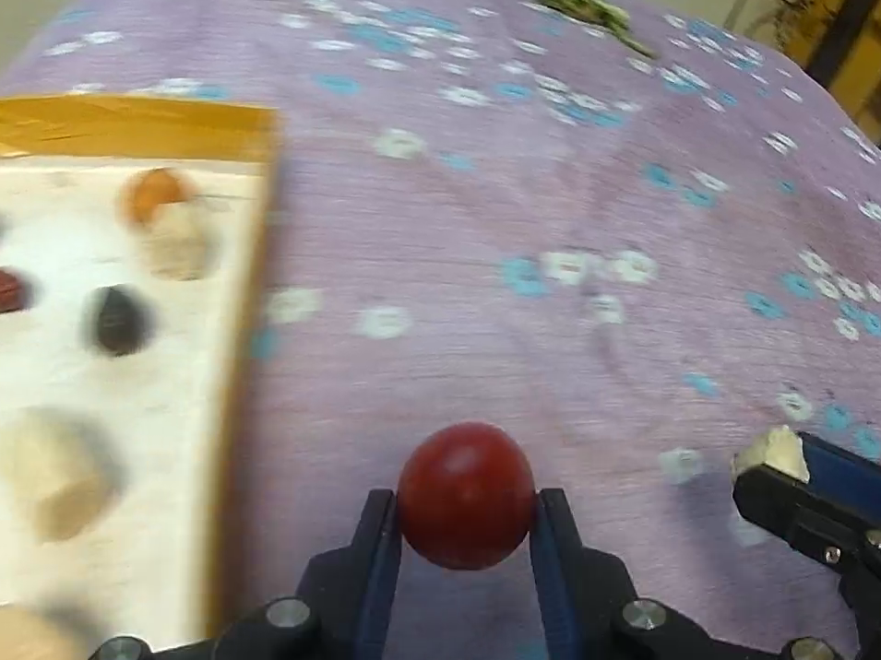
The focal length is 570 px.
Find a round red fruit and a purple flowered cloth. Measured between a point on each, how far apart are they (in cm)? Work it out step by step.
Round red fruit: pixel (468, 496), depth: about 10.7 cm
Purple flowered cloth: pixel (565, 167), depth: about 31.9 cm
Offset across the image: about 15.2 cm
Depth offset = 31.9 - 10.7 = 21.2 cm
Total distance = sqrt(offset across the image^2 + depth offset^2) = sqrt(15.2^2 + 21.2^2) = 26.1 cm
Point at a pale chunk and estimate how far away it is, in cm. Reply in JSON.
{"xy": [772, 453], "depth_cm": 15.2}
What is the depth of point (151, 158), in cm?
24.2
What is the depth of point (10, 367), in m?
0.171
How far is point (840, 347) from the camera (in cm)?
29.4
